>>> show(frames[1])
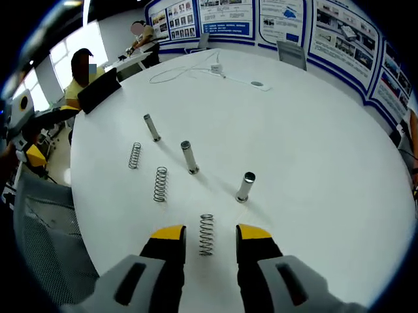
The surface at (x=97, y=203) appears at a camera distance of 174 mm.
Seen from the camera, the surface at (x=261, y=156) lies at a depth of 213 mm.
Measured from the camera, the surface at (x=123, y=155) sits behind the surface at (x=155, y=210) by 62 mm.
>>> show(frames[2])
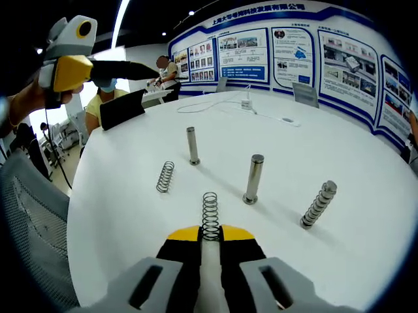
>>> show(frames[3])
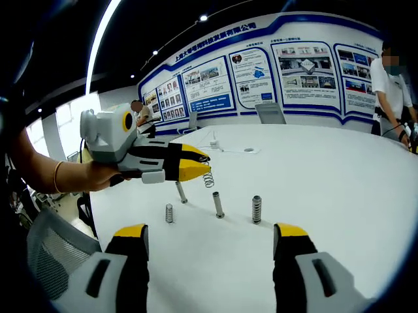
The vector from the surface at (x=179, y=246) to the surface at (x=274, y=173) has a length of 305 mm.
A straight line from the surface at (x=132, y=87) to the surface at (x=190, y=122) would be 3110 mm long.
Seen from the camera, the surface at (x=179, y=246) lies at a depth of 202 mm.
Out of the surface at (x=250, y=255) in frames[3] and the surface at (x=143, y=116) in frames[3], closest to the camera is the surface at (x=250, y=255) in frames[3].
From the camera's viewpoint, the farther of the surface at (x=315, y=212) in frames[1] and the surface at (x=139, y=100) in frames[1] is the surface at (x=139, y=100) in frames[1].
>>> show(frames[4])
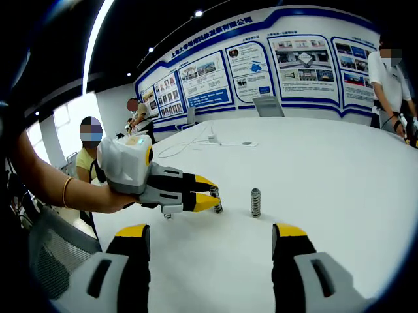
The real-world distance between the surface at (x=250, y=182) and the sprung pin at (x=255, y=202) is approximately 116 mm.
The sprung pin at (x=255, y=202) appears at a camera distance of 205 mm.
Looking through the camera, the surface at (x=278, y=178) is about 302 mm away.
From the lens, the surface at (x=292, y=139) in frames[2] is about 275 mm away.
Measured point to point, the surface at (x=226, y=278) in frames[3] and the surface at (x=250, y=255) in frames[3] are 51 mm apart.
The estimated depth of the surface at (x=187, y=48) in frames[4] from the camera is 2104 mm.
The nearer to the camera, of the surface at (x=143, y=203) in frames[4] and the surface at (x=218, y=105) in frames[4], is the surface at (x=143, y=203) in frames[4].
